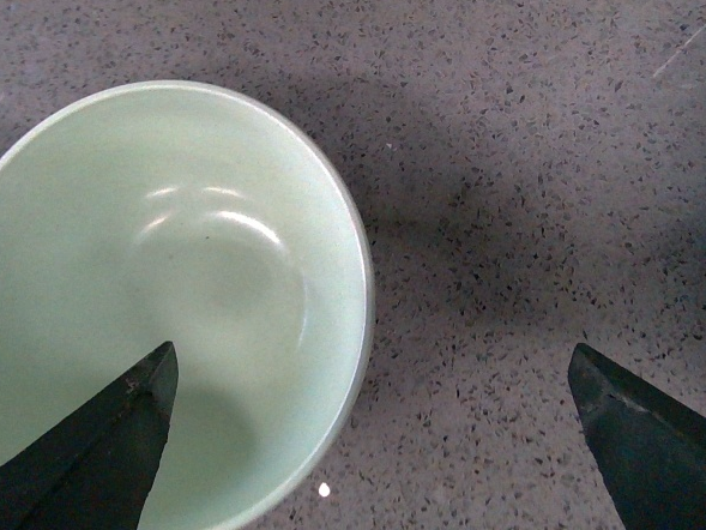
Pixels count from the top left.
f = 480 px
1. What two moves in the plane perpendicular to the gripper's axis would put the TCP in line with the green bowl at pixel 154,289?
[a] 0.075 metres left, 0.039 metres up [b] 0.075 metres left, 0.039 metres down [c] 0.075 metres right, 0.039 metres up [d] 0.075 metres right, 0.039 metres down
[b]
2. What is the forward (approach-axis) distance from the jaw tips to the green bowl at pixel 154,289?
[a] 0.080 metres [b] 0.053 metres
[a]
